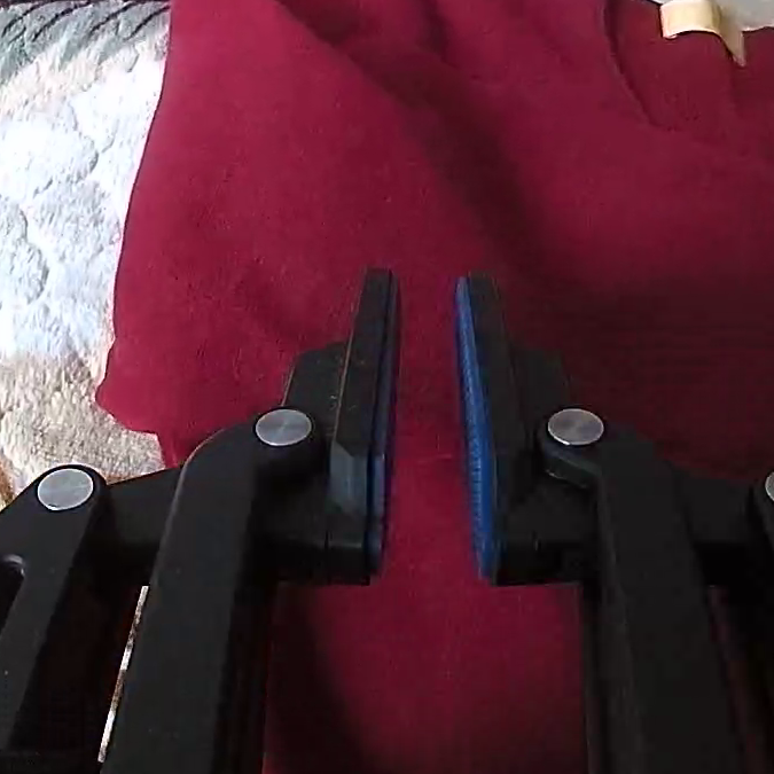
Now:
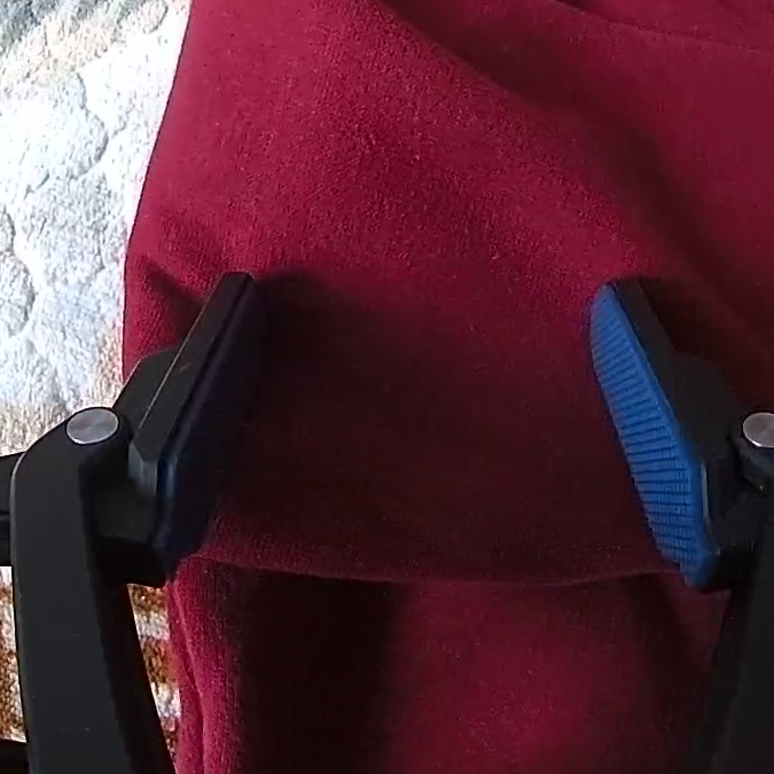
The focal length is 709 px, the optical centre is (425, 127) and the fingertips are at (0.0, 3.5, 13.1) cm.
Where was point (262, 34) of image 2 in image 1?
[230, 79]
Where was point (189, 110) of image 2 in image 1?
[175, 131]
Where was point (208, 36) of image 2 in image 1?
[187, 78]
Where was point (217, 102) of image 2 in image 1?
[197, 126]
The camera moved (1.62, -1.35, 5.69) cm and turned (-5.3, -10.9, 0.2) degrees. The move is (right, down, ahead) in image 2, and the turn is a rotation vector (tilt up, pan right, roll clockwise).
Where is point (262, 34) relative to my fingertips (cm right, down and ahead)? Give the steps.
Match in image 1: (230, 79)
Lens distortion: small
Without the rotation = (230, 79) rotated by (5.3, 10.9, -0.2) degrees = (368, 15)
Shift in x = 368 − 262 = 106 px
Pixels from centre = 368 − 425 = -57 px
Depth = (focal length × move right − pixels from centre × move ahead) ÷ shift = (709 × 1.62 − (-57) × 5.69) ÷ 106 = (1148.58 − (-324.33)) ÷ 106 = 1472.91 ÷ 106 = 13.9 cm
Right of the camera = (x − centre x) × depth ÷ focal length = (262 − 425) × 13.9 ÷ 709 = -3.2 cm
Down from the camera = (y − centre y) × depth ÷ focal length = (34 − 127) × 13.9 ÷ 709 = -1.8 cm
Offset = (right, down, depth) − fingertips = (-3.2, -1.8, 13.9) − (0.0, 3.5, 13.1) = (-3.2, -5.3, 0.8) cm
Between the fingers? no
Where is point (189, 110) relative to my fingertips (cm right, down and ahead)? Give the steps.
Match in image 1: (175, 131)
Lens distortion: small
Without the rotation = (175, 131) rotated by (5.3, 10.9, -0.2) degrees = (318, 67)
Shift in x = 318 − 189 = 129 px
Pixels from centre = 318 − 425 = -107 px
Depth = (focal length × move right − pixels from centre × move ahead) ÷ shift = (709 × 1.62 − (-107) × 5.69) ÷ 129 = (1148.58 − (-608.83)) ÷ 129 = 1757.41 ÷ 129 = 13.6 cm
Right of the camera ≈ -4.7 cm
Down from the camera ≈ -0.3 cm
Offset = (right, down, depth) − fingertips = (-4.7, -0.3, 13.6) − (0.0, 3.5, 13.1) = (-4.7, -3.8, 0.5) cm
Between the fingers? no
